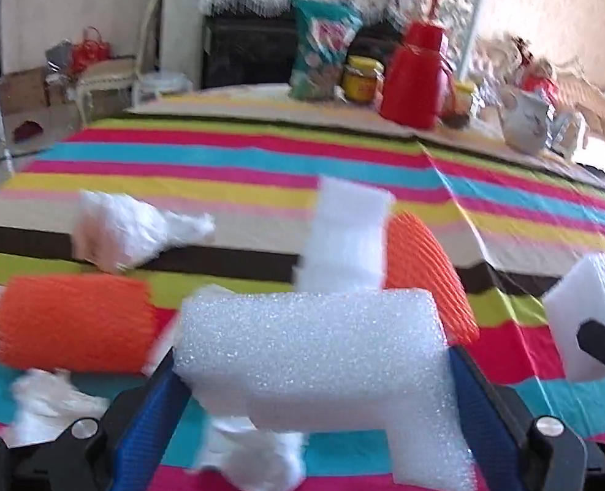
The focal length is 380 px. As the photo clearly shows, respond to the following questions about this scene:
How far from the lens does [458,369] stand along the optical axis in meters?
0.099

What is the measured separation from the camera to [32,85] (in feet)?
9.093

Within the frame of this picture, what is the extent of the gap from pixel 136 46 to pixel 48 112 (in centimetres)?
111.9

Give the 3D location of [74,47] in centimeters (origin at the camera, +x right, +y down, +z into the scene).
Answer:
(-226.6, -196.0, 285.8)

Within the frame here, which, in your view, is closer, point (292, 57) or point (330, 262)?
point (330, 262)

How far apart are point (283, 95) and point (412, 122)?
0.299 m

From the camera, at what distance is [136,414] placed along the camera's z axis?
0.253ft

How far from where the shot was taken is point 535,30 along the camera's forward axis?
9.897 feet

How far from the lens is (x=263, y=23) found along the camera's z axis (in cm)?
207.6

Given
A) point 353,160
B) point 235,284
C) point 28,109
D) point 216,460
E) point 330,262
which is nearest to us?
point 216,460

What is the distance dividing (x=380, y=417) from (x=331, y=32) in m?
0.805

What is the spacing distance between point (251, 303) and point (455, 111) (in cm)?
84.1

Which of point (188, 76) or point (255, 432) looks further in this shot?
point (188, 76)

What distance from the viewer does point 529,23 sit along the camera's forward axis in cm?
295.8

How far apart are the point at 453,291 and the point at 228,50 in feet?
7.618

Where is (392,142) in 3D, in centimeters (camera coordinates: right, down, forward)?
(16.3, -18.8, 66.1)

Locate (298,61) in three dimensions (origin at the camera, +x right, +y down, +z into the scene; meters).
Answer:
(-0.013, -0.409, 0.771)

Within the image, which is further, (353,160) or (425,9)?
(425,9)

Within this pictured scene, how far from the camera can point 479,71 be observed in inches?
111.80

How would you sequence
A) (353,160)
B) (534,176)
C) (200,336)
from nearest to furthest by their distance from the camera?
1. (200,336)
2. (353,160)
3. (534,176)

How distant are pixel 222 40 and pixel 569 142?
333.1 centimetres

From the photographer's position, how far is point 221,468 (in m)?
0.174

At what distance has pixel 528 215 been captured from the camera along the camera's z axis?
20.31 inches
